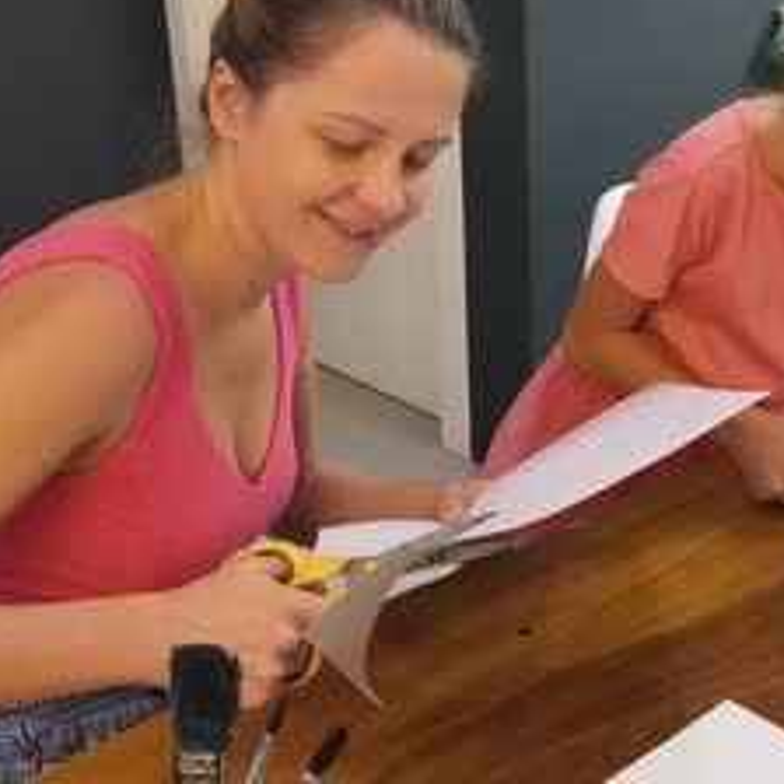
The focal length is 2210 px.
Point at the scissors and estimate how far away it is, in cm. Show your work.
Location: (369, 565)
Opposite edges: (225, 565), (505, 537)
Apparent size = √((505 - 225)² + (565 - 537)²) = 281 px
Actual size ≈ 19.5 cm
Distance from the camera = focal length × actual size / apparent size = 2210 × 19.5 / 281 = 153.4 cm
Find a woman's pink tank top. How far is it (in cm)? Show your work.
Location: (145, 474)
Opposite edges: (96, 596), (155, 253)
Apparent size = √((155 - 96)² + (596 - 253)²) = 348 px
Actual size ≈ 26.6 cm
Distance from the camera = focal length × actual size / apparent size = 2210 × 26.6 / 348 = 168.9 cm
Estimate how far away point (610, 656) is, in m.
1.628
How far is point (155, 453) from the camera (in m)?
1.667
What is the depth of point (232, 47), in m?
1.693
